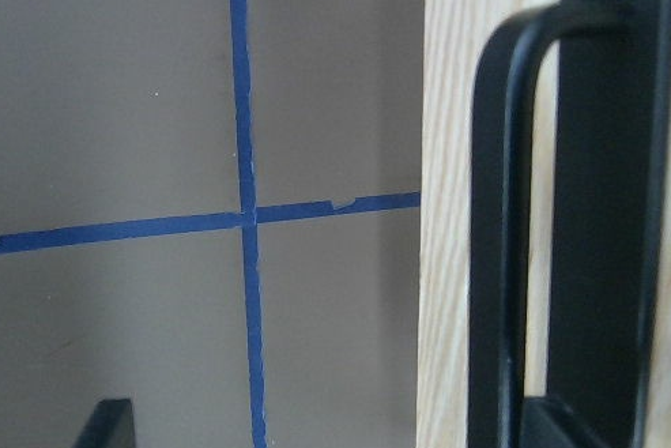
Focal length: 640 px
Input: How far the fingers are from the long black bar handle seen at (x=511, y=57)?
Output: 92 millimetres
